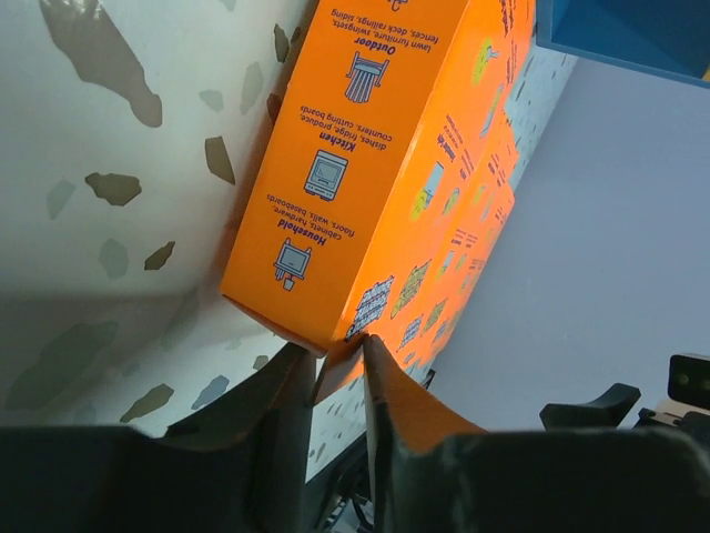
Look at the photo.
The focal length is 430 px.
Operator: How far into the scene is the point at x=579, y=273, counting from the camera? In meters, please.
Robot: 0.678 m
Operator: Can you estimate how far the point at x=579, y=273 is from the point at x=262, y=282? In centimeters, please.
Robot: 66.6 cm
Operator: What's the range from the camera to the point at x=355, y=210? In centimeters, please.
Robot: 11.6 cm
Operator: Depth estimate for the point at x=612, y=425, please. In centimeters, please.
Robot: 35.3 cm
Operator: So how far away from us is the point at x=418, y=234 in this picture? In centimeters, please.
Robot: 15.8 cm
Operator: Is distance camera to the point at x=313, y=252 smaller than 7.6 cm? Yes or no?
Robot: no
